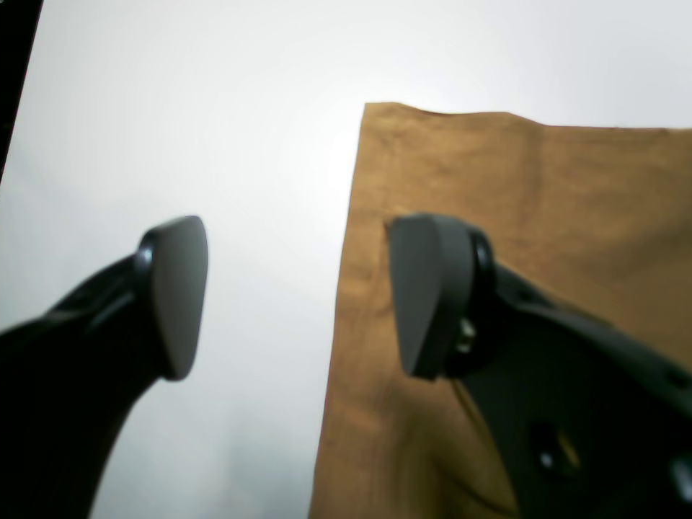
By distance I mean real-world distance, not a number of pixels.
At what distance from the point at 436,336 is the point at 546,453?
27mm

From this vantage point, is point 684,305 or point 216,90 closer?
point 684,305

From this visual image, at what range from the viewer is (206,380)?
22.8 cm

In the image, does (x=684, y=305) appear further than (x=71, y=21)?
No

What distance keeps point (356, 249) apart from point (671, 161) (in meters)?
0.154

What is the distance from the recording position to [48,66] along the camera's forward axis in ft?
1.184

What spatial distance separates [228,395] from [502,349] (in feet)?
0.606

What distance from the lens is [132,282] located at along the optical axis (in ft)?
0.239

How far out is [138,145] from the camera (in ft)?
0.972

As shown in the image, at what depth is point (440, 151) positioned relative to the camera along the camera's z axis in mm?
228

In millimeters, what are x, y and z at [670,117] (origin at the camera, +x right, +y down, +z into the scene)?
(154, -68, 201)

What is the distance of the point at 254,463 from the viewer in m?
0.208

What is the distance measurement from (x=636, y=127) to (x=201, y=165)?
25.4 centimetres

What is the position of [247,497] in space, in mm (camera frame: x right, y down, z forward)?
(-53, 127, 204)

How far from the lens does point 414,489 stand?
185 millimetres

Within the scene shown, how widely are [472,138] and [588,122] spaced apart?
5.5 cm

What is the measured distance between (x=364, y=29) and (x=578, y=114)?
141 mm

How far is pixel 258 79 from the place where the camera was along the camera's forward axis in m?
0.278

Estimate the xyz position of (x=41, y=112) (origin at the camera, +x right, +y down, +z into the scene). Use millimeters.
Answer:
(-290, -141, 346)

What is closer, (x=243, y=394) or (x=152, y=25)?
(x=243, y=394)

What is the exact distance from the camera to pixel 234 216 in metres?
0.253
